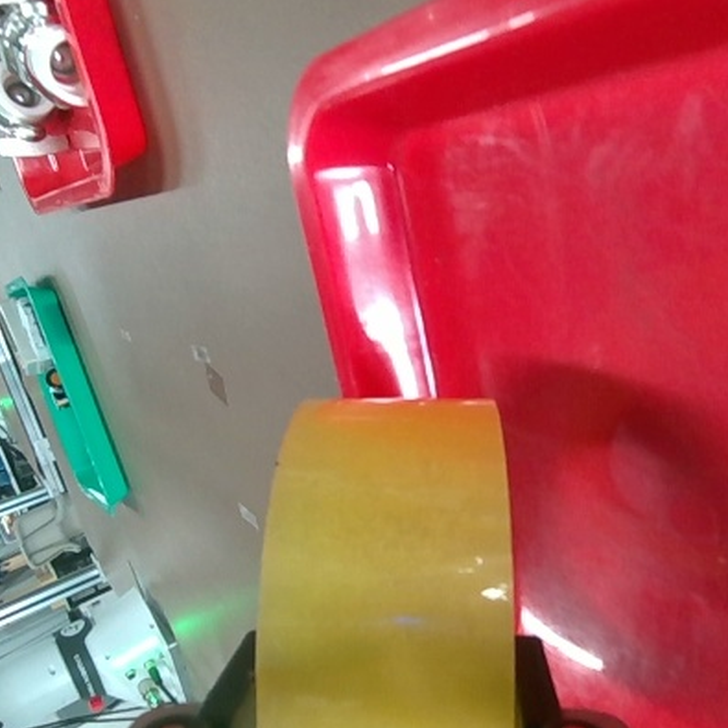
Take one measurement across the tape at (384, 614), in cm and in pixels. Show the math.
Physical size ≈ 4.8 cm
Edges: (257, 626), (513, 626)
Size in pixels = 513 - 257 = 256 px
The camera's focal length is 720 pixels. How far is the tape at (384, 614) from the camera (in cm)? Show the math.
Distance from the camera = focal length · physical size / size in pixels = 720 · 4.8 / 256 = 13.5 cm
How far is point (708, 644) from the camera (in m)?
0.208
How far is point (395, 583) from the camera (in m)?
0.136
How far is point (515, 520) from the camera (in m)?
0.265
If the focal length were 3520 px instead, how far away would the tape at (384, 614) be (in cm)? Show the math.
Distance from the camera = focal length · physical size / size in pixels = 3520 · 4.8 / 256 = 66.0 cm
